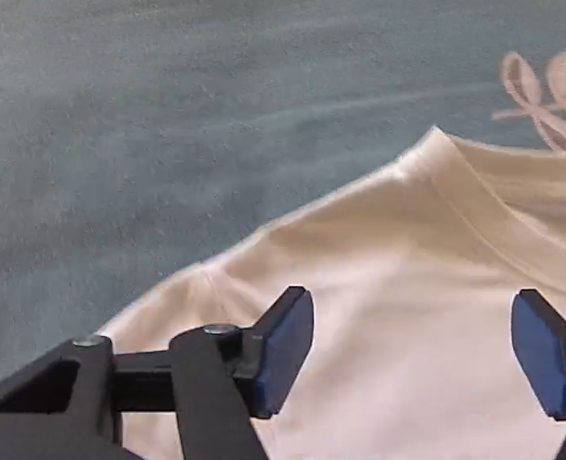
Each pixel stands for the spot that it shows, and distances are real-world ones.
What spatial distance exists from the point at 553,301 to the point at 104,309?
0.551 ft

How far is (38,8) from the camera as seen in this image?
32.3 centimetres

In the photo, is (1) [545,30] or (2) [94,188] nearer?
(2) [94,188]

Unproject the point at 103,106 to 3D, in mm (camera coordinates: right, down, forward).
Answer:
(-88, -56, 275)

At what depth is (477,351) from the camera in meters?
0.199

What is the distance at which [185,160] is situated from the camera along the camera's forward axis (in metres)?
0.257

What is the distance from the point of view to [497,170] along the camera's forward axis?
238 mm

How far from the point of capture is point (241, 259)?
0.716 ft

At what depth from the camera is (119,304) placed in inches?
8.64

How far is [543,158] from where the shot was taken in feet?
0.792

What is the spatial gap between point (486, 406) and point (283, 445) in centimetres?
6.9

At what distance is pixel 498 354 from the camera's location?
197mm

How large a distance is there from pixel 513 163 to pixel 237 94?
0.131 metres

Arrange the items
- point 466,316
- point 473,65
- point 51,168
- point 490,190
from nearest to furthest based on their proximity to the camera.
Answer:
point 466,316, point 490,190, point 51,168, point 473,65

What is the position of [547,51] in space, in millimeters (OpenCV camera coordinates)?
(139, -94, 286)

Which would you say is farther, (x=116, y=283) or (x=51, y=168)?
(x=51, y=168)

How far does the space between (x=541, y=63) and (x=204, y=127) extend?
6.84 inches

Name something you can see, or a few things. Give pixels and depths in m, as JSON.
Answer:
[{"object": "blue floral bedsheet", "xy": [177, 36], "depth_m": 0.303}]
